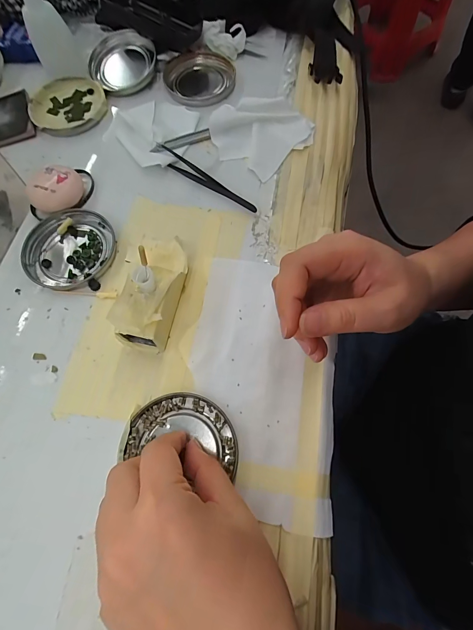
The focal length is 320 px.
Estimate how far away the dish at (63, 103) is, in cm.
35.0
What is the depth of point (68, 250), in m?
0.281
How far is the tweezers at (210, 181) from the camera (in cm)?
30.5
